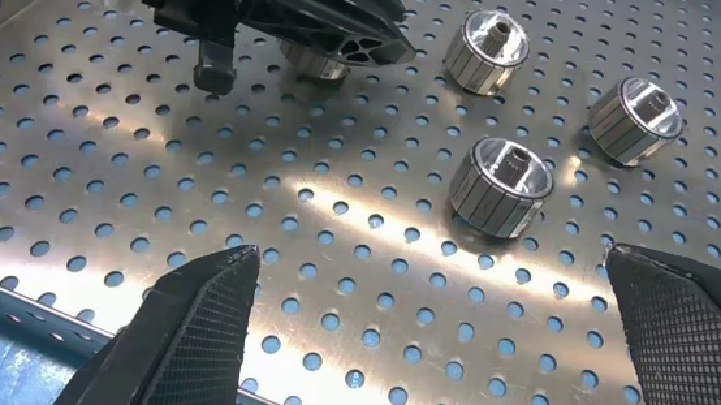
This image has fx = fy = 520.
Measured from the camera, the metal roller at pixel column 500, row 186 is 0.211 m away.
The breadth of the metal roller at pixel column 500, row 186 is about 0.038 m.
